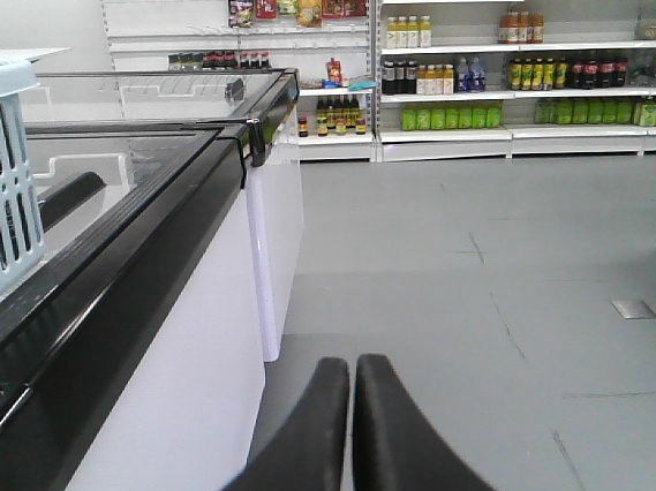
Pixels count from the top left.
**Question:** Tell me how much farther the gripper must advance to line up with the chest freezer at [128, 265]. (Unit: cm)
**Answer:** That'd be 31.0 cm.

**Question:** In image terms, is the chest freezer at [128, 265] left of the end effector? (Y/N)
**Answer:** Y

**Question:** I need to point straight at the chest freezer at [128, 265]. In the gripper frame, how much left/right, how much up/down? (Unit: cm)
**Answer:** It's 17.1 cm left and 10.2 cm down in the gripper's frame.

